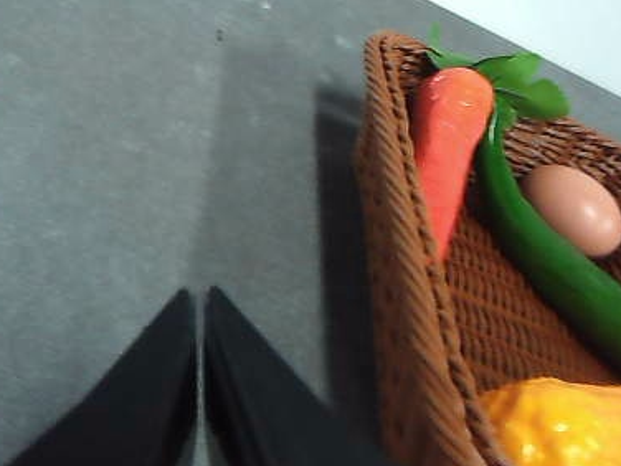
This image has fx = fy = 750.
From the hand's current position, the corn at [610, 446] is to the right.
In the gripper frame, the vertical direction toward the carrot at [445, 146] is down.
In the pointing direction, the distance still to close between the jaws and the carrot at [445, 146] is 9.6 inches.
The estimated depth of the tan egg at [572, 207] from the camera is 16.2 inches.
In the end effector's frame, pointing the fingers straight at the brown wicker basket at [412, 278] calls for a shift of 2.8 inches right and 2.6 inches down.
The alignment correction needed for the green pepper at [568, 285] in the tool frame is 7.0 inches right and 5.1 inches down.
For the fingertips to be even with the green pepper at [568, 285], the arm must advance 8.3 inches.
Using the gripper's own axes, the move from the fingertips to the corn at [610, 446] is 5.1 inches right, 4.2 inches down and 3.3 inches forward.
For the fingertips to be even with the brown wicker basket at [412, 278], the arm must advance 4.6 inches.
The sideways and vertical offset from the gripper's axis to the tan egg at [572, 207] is 7.9 inches right and 4.5 inches down.
